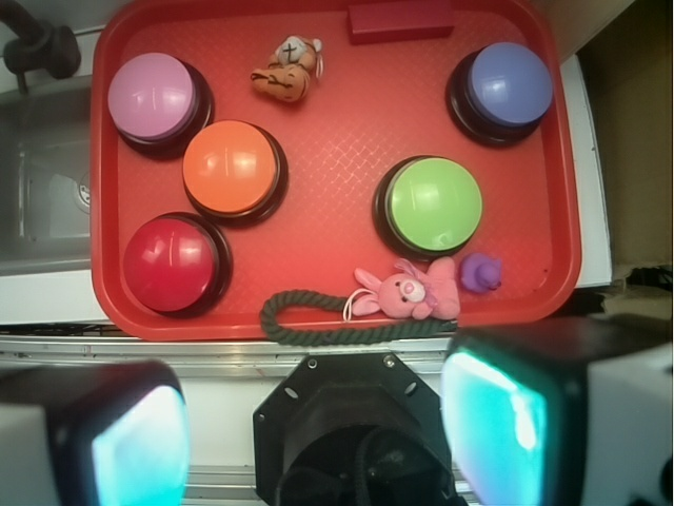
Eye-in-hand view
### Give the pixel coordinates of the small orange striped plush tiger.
(288, 72)

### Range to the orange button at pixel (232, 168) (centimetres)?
About 26.1 cm.

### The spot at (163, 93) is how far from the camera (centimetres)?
About 27.0 cm.

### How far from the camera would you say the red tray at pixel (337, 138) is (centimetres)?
About 29.4 cm.

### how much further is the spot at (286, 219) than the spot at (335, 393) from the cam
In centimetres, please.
About 4.2 cm.

